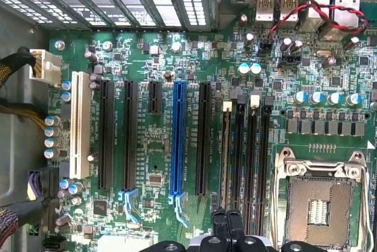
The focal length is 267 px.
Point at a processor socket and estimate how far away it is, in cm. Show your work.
Position in the image: (323, 205)
Opposite edges: (270, 203), (368, 206)
Apparent span = sqrt((368 - 270)^2 + (206 - 203)^2) = 98 px
Actual span ≈ 7.6 cm
Distance from the camera = focal length * actual span / apparent span = 267 * 7.6 / 98 = 20.7 cm
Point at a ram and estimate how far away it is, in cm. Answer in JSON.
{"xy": [226, 148], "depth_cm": 21.4}
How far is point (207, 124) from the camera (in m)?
0.212
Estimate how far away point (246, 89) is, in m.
0.215
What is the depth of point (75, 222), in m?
0.229
